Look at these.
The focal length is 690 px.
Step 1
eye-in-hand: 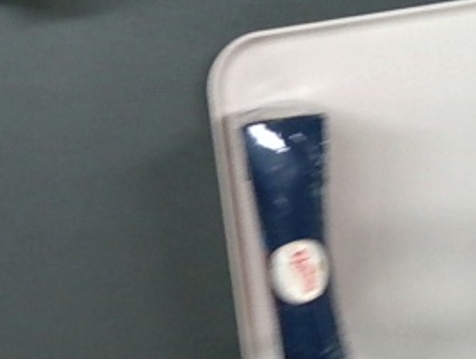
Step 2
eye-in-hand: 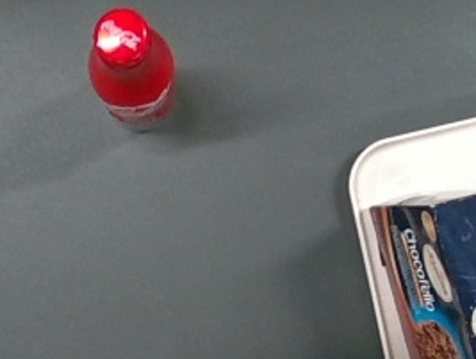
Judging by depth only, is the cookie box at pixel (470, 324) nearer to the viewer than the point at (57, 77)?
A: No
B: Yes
B
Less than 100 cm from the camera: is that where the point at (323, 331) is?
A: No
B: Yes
B
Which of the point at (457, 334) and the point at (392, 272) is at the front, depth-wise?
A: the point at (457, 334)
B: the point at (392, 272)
A
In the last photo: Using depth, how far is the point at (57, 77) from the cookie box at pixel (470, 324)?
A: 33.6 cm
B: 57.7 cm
A
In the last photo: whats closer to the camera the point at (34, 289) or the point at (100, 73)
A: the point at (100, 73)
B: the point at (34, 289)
A
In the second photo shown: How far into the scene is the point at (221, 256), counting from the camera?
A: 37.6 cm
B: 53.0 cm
B
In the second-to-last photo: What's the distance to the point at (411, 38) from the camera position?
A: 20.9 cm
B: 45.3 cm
B
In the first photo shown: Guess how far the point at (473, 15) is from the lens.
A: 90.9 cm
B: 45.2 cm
B
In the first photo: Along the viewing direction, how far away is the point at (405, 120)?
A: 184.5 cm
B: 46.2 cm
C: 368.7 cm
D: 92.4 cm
B
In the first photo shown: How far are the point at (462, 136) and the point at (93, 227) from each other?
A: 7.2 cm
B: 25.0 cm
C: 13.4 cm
B
